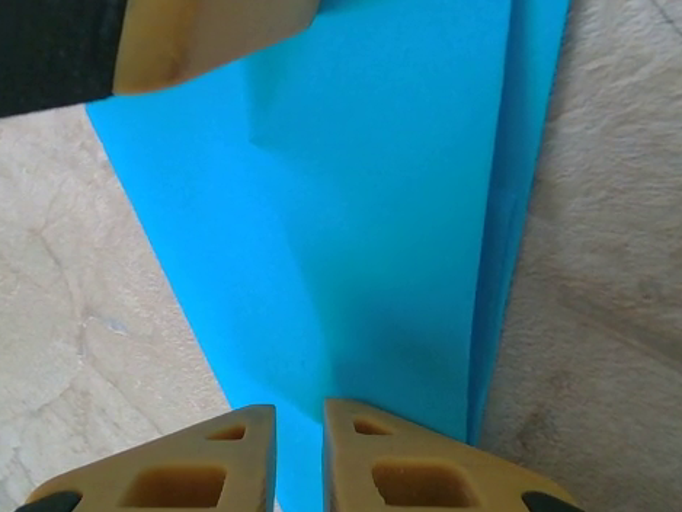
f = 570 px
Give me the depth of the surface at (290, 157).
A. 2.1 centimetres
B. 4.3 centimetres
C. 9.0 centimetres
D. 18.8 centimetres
C
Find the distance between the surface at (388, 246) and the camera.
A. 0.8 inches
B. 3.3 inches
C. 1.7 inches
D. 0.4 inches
B
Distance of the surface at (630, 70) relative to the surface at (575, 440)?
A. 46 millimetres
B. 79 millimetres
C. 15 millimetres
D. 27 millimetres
A
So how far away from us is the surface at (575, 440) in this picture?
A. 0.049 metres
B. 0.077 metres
B
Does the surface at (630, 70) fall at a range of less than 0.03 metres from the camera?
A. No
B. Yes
A
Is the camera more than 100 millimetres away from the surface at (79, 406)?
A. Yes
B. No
A
